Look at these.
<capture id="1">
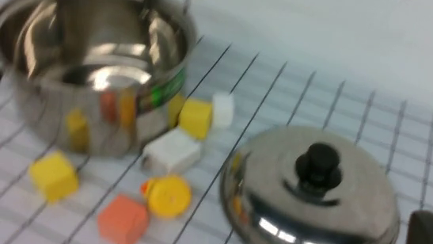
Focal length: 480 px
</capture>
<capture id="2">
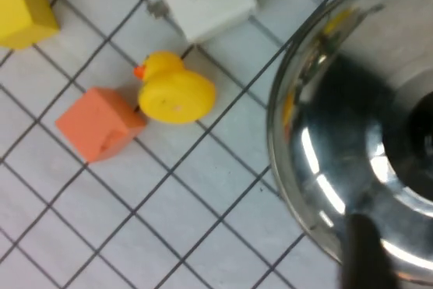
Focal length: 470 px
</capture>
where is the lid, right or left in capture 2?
right
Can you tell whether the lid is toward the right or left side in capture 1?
right
